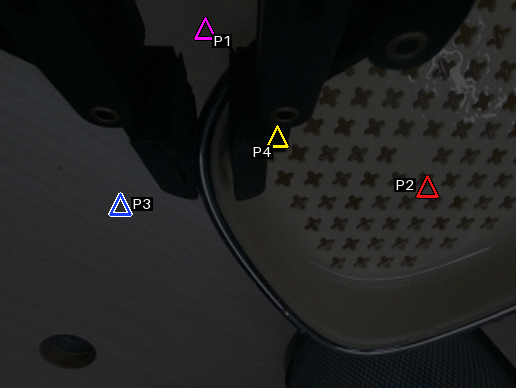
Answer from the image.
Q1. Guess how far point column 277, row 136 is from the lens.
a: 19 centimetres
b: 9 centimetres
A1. b: 9 centimetres

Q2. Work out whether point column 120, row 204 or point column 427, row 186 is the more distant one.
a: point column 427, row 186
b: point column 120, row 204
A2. b: point column 120, row 204

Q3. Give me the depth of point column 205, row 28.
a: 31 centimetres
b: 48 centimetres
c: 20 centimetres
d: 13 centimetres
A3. c: 20 centimetres

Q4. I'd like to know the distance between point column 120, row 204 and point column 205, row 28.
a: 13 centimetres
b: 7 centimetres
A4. a: 13 centimetres

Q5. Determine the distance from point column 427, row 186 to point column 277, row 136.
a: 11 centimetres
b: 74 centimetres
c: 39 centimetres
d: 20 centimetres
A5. a: 11 centimetres

